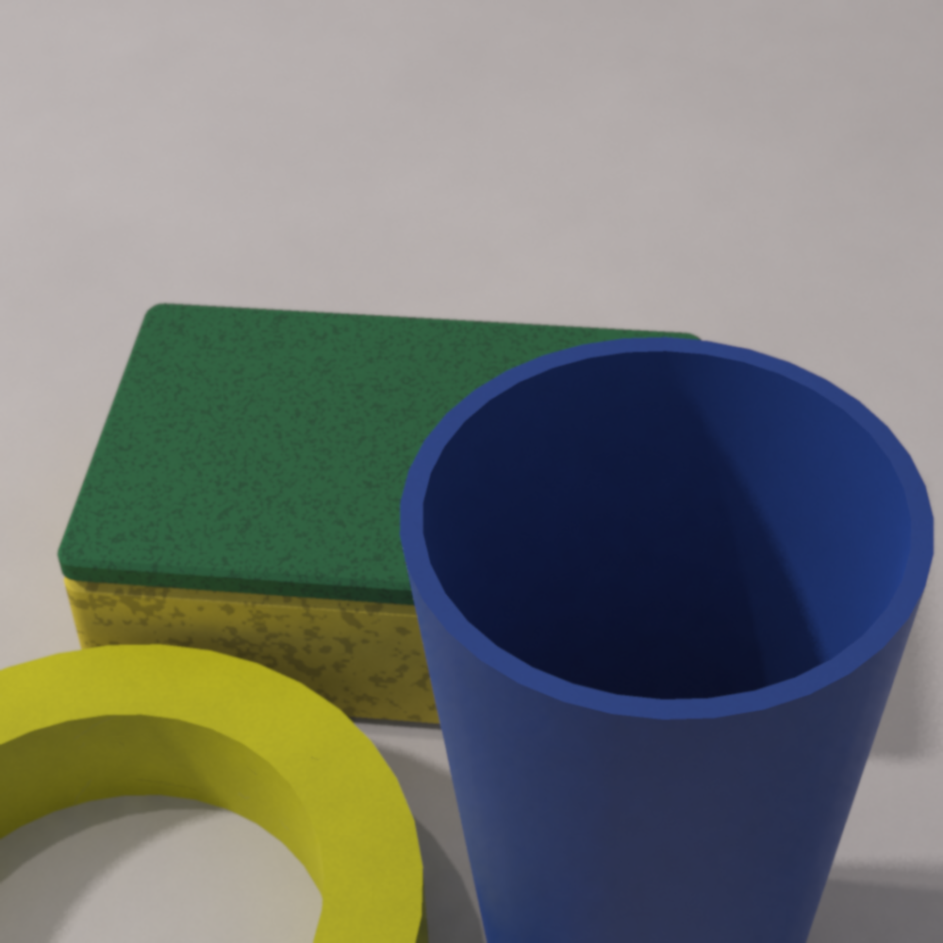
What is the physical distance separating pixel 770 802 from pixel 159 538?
148 mm

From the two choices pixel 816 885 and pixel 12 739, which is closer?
pixel 816 885

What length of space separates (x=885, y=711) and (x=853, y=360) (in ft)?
0.334

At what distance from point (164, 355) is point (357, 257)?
0.096 meters

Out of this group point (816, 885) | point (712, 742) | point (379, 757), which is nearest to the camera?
point (712, 742)

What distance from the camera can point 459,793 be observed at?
288 millimetres

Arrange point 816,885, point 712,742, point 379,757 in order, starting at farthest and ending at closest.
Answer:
point 379,757 > point 816,885 > point 712,742

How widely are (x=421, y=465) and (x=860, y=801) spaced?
140mm

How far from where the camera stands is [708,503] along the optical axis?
0.993 ft

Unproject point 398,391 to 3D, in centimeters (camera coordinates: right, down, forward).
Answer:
(-1.4, -1.6, 39.4)

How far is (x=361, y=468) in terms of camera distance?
0.379 m

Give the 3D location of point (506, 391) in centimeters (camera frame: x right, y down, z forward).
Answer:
(0.5, -1.1, 28.2)

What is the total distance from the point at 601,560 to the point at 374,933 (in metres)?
0.072

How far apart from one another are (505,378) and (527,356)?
0.383 feet

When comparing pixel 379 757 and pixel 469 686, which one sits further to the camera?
pixel 379 757

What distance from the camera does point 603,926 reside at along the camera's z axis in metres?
0.281

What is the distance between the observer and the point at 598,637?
32.1 centimetres

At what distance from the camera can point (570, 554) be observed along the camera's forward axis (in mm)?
308

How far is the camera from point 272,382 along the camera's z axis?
397 millimetres

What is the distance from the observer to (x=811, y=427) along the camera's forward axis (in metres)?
0.284

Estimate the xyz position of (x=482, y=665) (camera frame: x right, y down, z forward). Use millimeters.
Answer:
(1, 24, 247)

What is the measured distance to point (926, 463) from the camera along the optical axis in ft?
1.418
